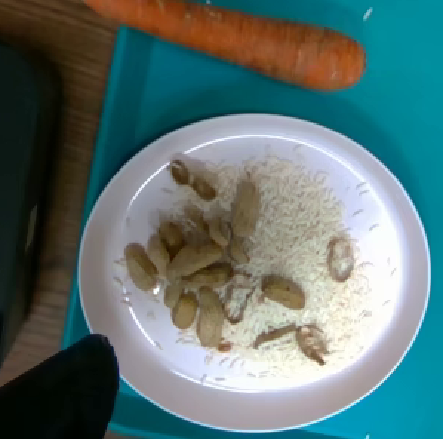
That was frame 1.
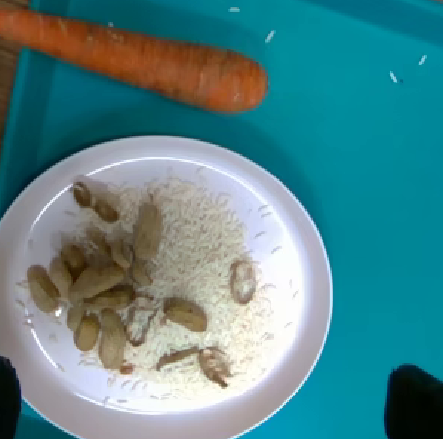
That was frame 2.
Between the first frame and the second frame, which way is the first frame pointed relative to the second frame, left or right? left
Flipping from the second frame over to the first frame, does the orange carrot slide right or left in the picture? right
